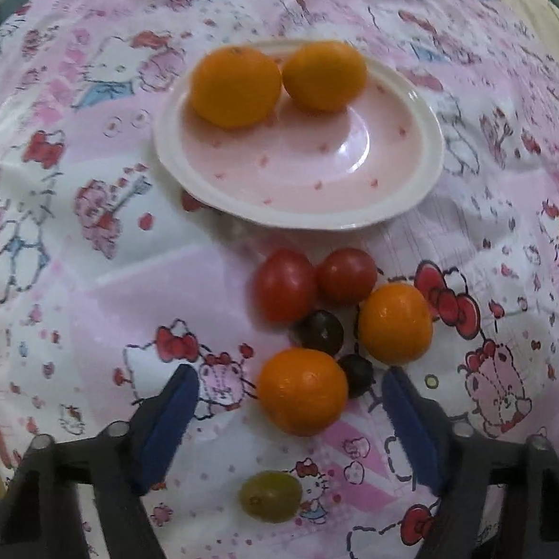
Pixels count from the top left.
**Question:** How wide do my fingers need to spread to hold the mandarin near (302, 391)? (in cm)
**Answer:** 3.9

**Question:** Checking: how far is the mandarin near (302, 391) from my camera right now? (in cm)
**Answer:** 11.7

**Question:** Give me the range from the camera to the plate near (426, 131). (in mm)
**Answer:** 172

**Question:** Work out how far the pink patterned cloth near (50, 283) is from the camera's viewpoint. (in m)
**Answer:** 0.131

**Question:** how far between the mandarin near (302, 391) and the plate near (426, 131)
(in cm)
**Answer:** 19.1

